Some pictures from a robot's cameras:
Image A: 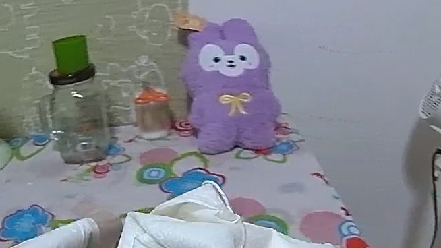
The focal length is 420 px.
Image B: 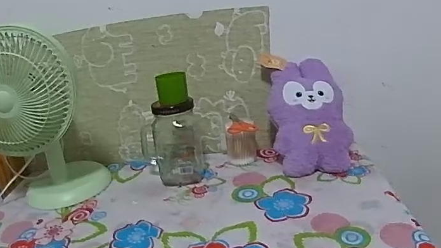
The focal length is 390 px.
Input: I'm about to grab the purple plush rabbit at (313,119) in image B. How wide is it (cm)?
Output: 12.3 cm
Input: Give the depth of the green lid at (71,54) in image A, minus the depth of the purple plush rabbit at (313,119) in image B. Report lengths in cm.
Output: -10.3 cm
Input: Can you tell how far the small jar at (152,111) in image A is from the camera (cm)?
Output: 64.9 cm
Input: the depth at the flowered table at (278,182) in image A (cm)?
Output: 54.1 cm
